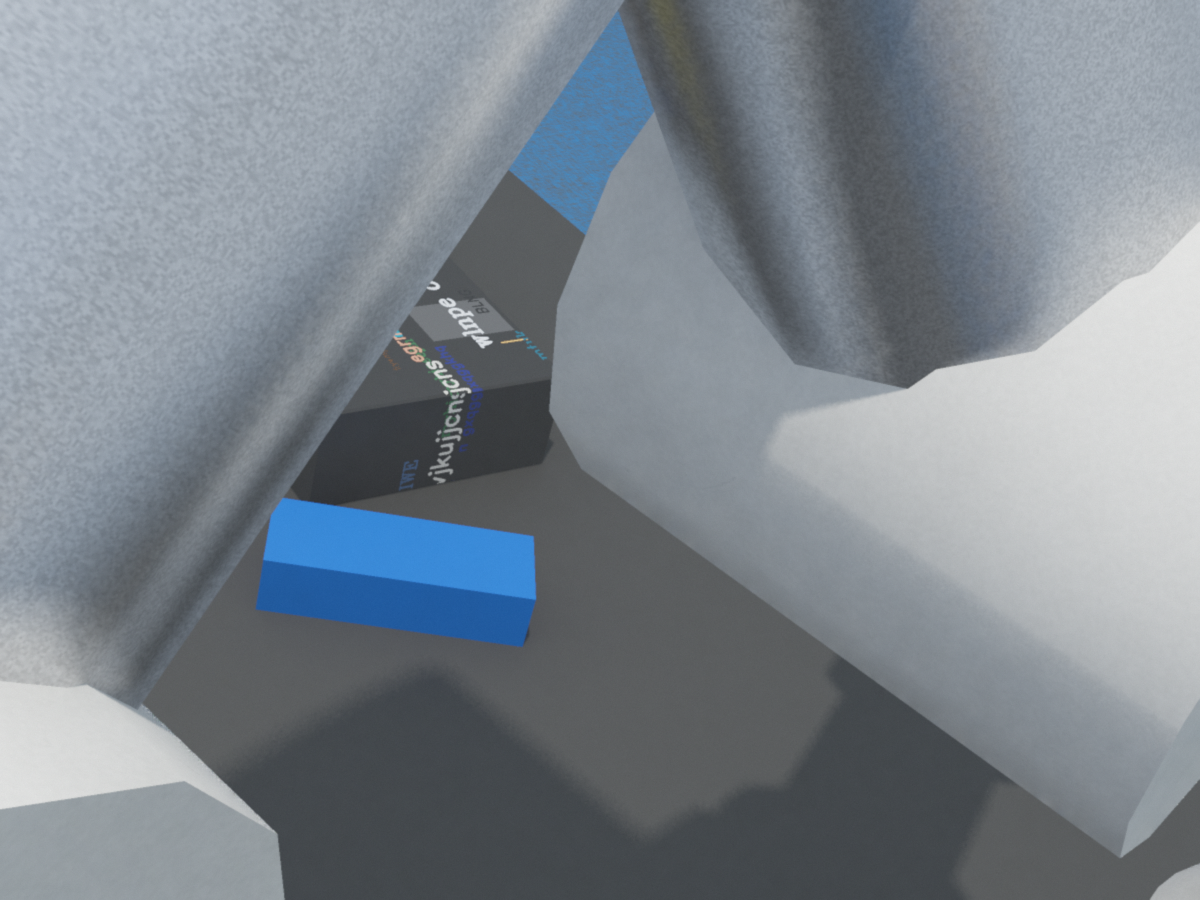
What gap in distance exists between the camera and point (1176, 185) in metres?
0.184

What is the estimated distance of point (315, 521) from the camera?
491mm

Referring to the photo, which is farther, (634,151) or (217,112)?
(634,151)

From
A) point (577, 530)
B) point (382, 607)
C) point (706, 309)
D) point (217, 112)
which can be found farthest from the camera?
point (577, 530)

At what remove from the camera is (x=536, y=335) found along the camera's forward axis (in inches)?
25.47

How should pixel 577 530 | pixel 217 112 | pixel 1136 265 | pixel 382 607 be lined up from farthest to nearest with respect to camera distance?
pixel 577 530
pixel 382 607
pixel 1136 265
pixel 217 112

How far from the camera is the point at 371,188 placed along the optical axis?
13.7cm

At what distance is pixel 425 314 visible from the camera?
1.856 ft

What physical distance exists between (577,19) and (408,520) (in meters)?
0.364

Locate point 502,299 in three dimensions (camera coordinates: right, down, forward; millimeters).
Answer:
(-39, -61, 664)

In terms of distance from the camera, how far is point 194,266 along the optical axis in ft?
0.426

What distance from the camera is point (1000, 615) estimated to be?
7.48 inches

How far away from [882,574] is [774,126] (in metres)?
0.058

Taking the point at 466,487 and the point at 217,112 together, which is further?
the point at 466,487

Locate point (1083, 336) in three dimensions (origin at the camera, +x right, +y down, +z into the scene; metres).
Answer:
(0.054, -0.013, 0.185)

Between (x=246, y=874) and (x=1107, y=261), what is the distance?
112mm

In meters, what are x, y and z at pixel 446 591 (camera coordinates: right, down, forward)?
(-0.045, 0.041, 0.482)

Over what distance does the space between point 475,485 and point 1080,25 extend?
0.404m

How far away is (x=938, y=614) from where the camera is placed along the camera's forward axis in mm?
197

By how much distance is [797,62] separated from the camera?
17.0 cm

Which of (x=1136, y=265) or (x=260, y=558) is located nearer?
(x=1136, y=265)

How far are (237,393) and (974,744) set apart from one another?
0.390 feet

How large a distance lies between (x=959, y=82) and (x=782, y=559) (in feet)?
0.231
